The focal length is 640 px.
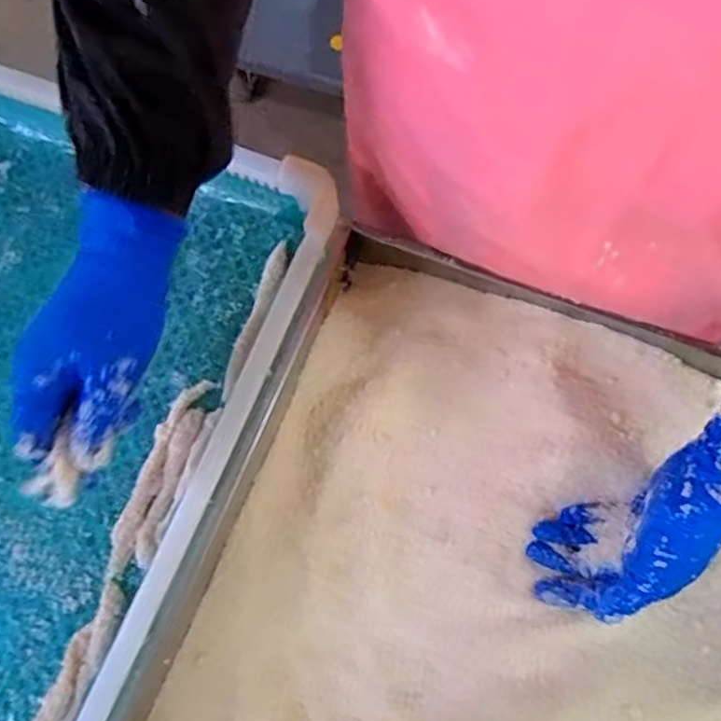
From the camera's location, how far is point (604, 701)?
1.365 feet

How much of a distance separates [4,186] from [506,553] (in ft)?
1.641

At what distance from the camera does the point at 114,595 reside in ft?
1.456

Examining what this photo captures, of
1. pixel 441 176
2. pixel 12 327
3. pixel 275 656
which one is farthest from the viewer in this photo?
pixel 12 327

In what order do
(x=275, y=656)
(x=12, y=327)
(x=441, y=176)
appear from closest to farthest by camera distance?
(x=441, y=176) < (x=275, y=656) < (x=12, y=327)

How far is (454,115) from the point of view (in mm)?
291

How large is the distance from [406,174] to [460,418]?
0.601 feet

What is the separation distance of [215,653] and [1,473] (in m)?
0.205

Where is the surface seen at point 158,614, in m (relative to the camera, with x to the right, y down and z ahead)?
(-0.131, 0.166, 0.412)

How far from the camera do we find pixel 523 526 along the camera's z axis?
1.529ft

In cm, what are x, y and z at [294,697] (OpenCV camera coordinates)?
(-4.9, 25.0, 45.9)

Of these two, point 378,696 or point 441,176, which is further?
point 378,696

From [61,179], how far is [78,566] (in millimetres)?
308

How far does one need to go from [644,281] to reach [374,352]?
21.4 cm

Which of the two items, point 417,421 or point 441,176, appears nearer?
point 441,176

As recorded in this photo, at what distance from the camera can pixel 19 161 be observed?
56.7 cm

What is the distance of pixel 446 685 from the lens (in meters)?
0.462

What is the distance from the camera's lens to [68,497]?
0.384 meters

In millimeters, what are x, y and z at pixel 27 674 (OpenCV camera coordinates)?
(-228, 217, 437)

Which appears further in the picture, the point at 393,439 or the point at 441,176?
the point at 393,439

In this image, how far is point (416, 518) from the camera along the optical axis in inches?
19.46

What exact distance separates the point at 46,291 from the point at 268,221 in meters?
0.182

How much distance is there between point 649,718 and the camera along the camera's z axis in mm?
408
